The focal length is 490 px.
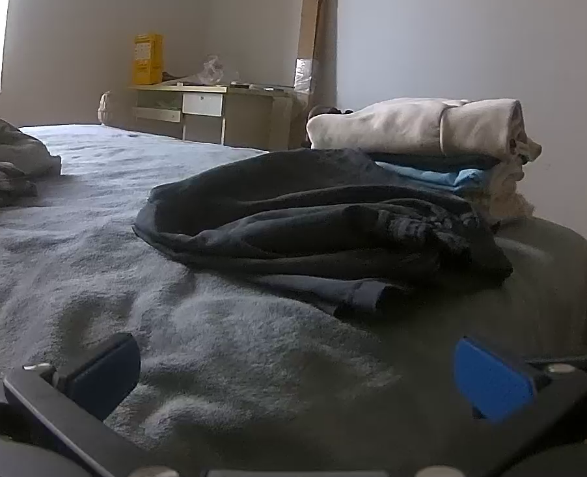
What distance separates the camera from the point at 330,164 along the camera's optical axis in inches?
20.05

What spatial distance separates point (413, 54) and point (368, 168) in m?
1.59

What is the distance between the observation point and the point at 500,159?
446 mm

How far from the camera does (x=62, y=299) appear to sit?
0.23 meters

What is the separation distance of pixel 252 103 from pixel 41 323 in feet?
6.57

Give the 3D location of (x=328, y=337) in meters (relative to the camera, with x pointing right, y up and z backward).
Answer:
(0.017, -0.049, -0.238)

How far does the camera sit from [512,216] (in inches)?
20.30

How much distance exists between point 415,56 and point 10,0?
1947mm

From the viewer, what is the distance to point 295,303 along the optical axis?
0.26 meters

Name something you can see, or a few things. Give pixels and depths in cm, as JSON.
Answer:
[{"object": "desk", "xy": [209, 111], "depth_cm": 204.6}]

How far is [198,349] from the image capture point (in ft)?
0.69

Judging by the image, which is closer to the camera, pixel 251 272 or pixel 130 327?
pixel 130 327

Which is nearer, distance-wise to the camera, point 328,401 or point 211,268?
point 328,401

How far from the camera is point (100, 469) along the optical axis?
0.06 meters

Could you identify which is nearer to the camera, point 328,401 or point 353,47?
point 328,401

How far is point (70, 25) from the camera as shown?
7.032 ft

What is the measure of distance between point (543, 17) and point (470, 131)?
1482mm

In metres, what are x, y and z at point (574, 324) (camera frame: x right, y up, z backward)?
(0.284, -0.089, -0.431)
